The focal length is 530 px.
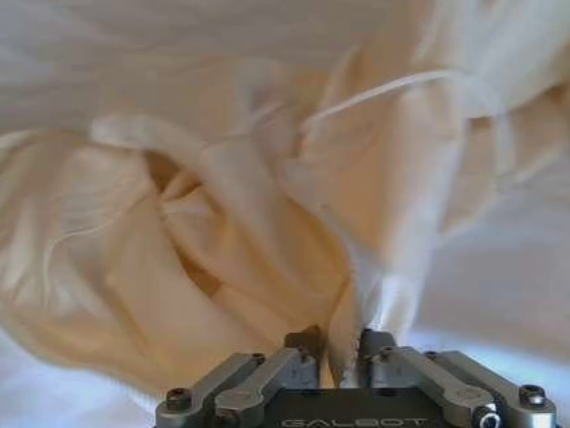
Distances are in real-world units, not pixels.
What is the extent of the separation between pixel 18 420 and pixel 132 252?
3.77 inches

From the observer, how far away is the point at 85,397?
0.256 m

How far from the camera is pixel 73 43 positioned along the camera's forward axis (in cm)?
52.7

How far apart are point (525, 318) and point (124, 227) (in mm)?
235

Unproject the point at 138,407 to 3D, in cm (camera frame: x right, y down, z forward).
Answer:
(-7.0, 9.3, 25.4)

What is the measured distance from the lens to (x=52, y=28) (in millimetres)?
546

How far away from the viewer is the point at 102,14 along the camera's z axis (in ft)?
1.843

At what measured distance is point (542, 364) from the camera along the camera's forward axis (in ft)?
0.908

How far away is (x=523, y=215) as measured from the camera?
1.144 feet

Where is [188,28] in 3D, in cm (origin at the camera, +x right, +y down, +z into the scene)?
(-9.6, -18.5, 53.6)

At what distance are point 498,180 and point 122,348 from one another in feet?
0.870

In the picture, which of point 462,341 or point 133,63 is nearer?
point 462,341

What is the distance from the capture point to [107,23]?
1.803 feet

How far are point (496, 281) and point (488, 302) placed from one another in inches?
0.69

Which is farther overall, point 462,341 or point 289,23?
point 289,23

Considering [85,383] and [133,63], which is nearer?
[85,383]

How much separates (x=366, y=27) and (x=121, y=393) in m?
0.402

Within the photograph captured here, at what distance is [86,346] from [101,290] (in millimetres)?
32

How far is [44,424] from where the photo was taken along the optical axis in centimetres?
25.0

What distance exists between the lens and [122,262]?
0.951 feet

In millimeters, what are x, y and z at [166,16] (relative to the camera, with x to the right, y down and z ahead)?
(-122, -205, 557)
